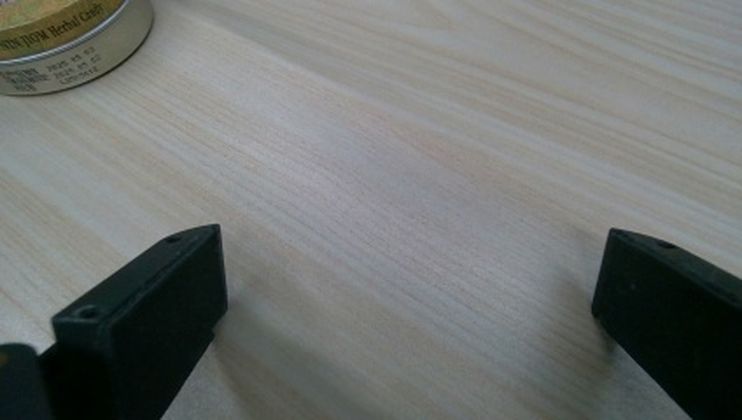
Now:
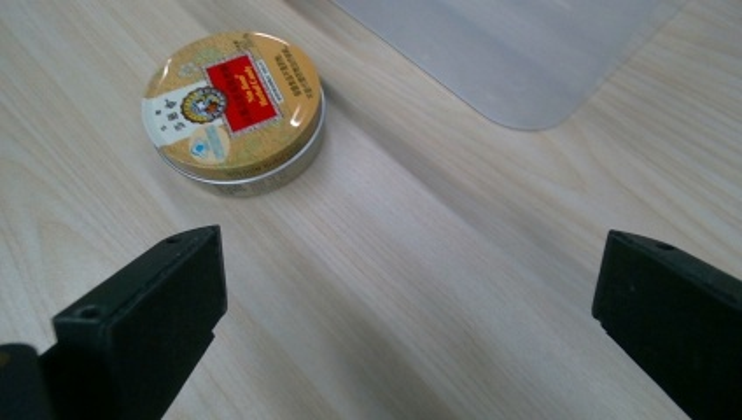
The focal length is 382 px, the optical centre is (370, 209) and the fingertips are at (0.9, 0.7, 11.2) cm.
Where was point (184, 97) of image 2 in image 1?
out of view
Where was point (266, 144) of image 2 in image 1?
[50, 6]
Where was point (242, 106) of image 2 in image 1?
out of view
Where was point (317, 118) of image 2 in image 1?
out of view
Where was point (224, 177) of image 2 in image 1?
[1, 52]
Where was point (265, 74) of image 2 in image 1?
out of view
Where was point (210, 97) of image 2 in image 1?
out of view
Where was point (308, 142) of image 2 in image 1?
[117, 10]
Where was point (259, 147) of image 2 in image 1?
[40, 9]
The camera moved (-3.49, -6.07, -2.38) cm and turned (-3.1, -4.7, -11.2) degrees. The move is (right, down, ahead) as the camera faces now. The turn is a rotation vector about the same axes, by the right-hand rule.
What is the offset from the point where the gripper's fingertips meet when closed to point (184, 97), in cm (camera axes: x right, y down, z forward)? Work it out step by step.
In image 1: out of view, so can't triangulate
Estimated depth: about 15.1 cm
Right of the camera = (x - centre x) * depth / focal length = (184 - 370) * 15.1 / 382 = -7.4 cm
Down from the camera = (y - centre y) * depth / focal length = (97 - 209) * 15.1 / 382 = -4.4 cm
From the fingertips = (right, down, depth) - fingertips = (-7.4, -4.4, 15.1) - (0.9, 0.7, 11.2) = (-8.3, -5.1, 3.9) cm
Between the fingers? no
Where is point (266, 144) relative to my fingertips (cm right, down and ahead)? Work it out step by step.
In image 1: (50, 6)
Lens distortion: small
With the camera's turn undone = (50, 6) rotated by (3.1, 4.7, 11.2) degrees = (135, -63)
Disparity in y = -63 - 144 = -207 px
Pixels from centre = -63 - 209 = -272 px
Depth = (focal length * move down - pixels from centre * move ahead) / disparity = (382 * (-6.07) - (-272) * (-2.38)) / (-207) = (-2318.74 - 647.36) / (-207) = -2966.1 / (-207) = 14.3 cm
Right of the camera = (x - centre x) * depth / focal length = (266 - 370) * 14.3 / 382 = -3.9 cm
Down from the camera = (y - centre y) * depth / focal length = (144 - 209) * 14.3 / 382 = -2.4 cm
From the fingertips = (right, down, depth) - fingertips = (-3.9, -2.4, 14.3) - (0.9, 0.7, 11.2) = (-4.8, -3.1, 3.1) cm
Between the fingers? no
